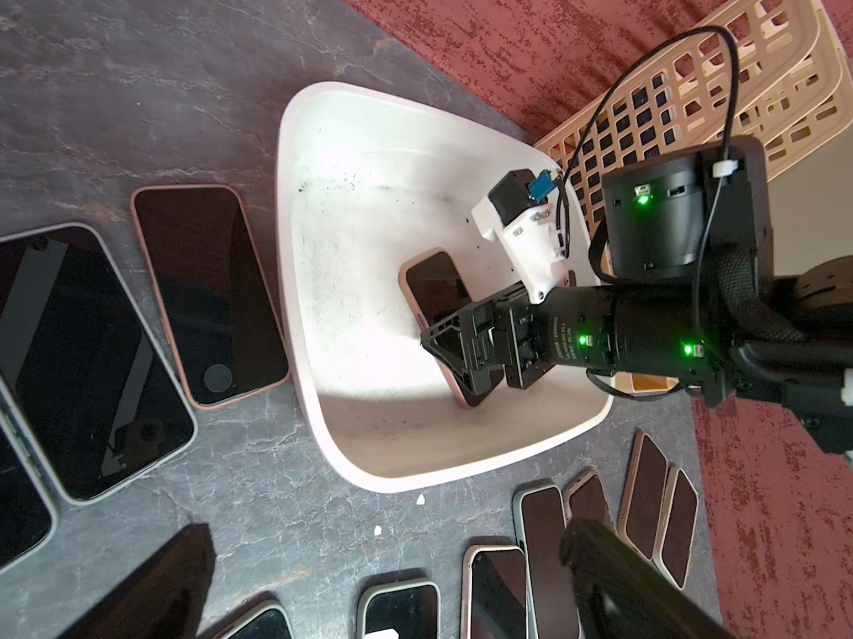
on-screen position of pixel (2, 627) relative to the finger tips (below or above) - below
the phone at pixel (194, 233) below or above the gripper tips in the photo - above
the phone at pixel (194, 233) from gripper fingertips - 9.9 in
